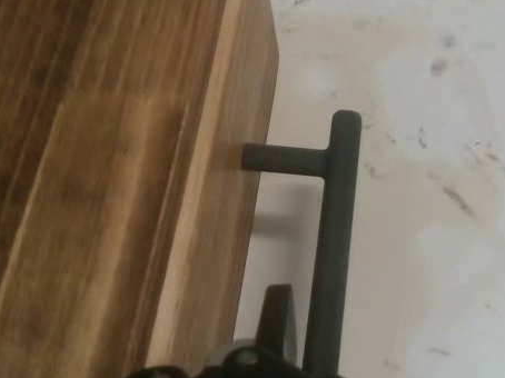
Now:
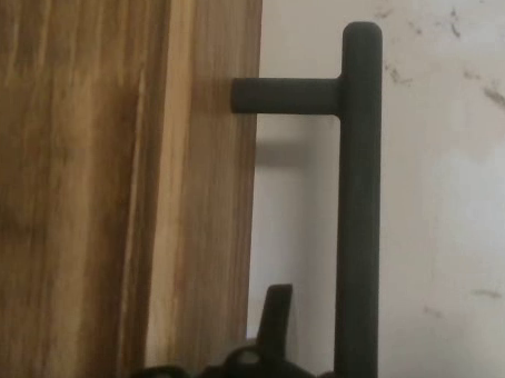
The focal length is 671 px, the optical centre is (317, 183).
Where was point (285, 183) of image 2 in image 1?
[275, 248]
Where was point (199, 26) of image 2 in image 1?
[228, 88]
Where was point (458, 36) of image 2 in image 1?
[424, 147]
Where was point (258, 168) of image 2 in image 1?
[254, 234]
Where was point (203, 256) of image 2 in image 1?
[208, 256]
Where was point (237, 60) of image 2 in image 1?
[250, 132]
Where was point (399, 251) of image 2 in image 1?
[367, 310]
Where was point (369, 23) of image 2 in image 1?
[353, 111]
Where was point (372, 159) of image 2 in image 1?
[347, 205]
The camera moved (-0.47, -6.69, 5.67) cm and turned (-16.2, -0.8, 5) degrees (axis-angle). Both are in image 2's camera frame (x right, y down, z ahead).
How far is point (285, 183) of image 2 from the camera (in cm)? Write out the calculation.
Same point in image 1: (275, 248)
Lens distortion: small
Corrected for the turn = (275, 248) rotated by (16.2, 0.8, -5) degrees = (281, 60)
Parallax in y = 60 - 183 = -123 px
Pixels from centre = 60 - 183 = -123 px
Depth = (focal length * move down - pixels from centre * move ahead) / parallax = (671 * (-6.69) - (-123) * 5.67) / (-123) = (-4488.99 - (-697.41)) / (-123) = -3791.58 / (-123) = 30.8 cm
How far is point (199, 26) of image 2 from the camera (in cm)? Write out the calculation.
Same point in image 1: (228, 88)
Lens distortion: small
Corrected for the turn = (228, 88) rotated by (16.2, 0.8, -5) degrees = (213, -110)
Parallax in y = -110 - 26 = -136 px
Pixels from centre = -110 - 183 = -293 px
Depth = (focal length * move down - pixels from centre * move ahead) / parallax = (671 * (-6.69) - (-293) * 5.67) / (-136) = (-4488.99 - (-1661.31)) / (-136) = -2827.68 / (-136) = 20.8 cm
